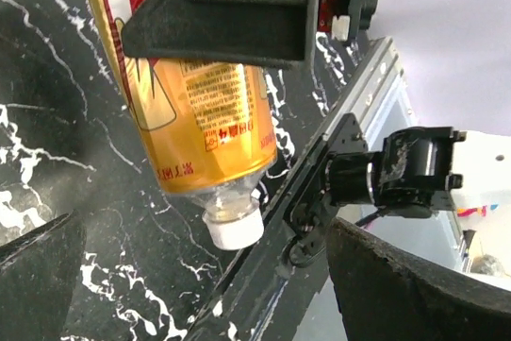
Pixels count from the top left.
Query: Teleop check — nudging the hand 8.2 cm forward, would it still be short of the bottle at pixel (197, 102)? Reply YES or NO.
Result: NO
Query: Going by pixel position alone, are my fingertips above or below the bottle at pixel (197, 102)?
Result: below
